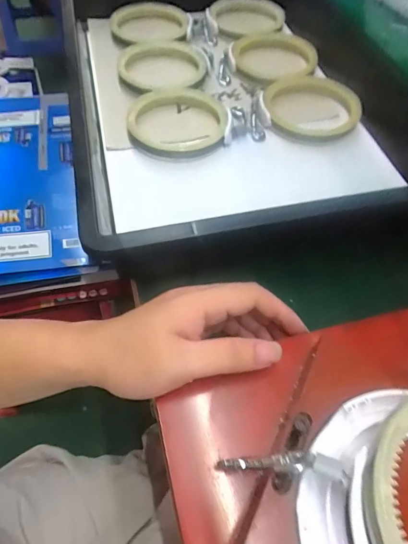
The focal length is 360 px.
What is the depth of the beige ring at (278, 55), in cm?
54.1
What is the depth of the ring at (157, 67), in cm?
51.6
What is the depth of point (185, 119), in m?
0.448
